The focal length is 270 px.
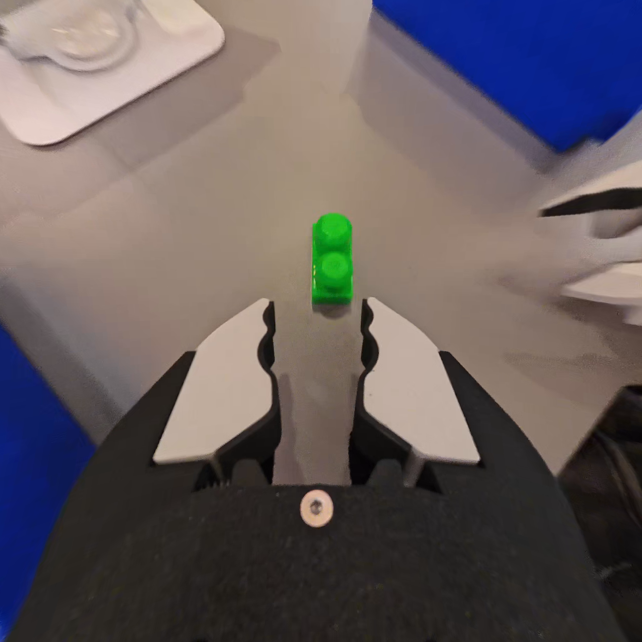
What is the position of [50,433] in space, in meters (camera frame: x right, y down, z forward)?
(-0.161, 0.067, 0.161)

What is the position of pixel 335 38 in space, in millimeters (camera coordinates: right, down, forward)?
(15, -305, 291)

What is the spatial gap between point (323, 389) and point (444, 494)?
0.153m

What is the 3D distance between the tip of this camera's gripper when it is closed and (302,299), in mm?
80

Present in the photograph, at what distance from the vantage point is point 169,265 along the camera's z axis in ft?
0.733

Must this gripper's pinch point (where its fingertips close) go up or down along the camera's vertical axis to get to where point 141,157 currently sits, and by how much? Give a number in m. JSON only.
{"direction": "up", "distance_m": 0.140}

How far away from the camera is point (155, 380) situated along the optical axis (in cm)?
20.2

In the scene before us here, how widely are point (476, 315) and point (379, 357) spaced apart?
0.572 feet

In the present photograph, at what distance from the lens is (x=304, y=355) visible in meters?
0.211

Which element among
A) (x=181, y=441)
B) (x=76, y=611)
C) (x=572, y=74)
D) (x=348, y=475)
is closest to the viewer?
(x=76, y=611)

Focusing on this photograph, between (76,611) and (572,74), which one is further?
(572,74)

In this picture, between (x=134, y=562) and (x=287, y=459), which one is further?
(x=287, y=459)

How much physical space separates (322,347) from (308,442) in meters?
0.070

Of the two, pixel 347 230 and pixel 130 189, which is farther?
pixel 130 189

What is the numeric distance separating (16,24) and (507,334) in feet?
1.821

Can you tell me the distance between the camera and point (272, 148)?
255mm

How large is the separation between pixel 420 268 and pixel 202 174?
0.700 feet

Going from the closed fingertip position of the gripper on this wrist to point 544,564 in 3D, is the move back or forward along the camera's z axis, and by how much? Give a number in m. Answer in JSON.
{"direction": "back", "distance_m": 0.098}

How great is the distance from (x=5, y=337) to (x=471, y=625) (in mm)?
298

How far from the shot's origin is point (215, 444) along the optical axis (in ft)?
0.208

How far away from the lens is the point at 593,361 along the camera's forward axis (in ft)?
0.715

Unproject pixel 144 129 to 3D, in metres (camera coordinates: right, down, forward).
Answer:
(-0.166, -0.181, 0.254)

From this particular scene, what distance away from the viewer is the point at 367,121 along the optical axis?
0.875 ft

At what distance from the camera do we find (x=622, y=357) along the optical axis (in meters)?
0.220

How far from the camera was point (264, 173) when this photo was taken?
0.815 feet

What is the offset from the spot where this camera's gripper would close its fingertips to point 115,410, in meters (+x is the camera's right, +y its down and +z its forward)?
(-0.148, 0.074, 0.052)

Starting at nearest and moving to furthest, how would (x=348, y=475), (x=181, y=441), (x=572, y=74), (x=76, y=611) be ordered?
(x=76, y=611) < (x=181, y=441) < (x=348, y=475) < (x=572, y=74)
